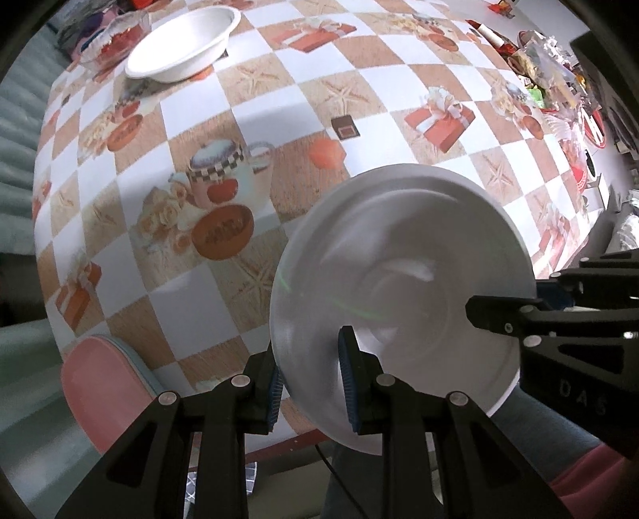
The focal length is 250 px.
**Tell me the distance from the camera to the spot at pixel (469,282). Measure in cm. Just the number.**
13.2

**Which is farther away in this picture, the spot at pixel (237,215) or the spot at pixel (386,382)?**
spot at pixel (237,215)

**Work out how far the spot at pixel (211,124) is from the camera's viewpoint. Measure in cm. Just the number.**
18.8

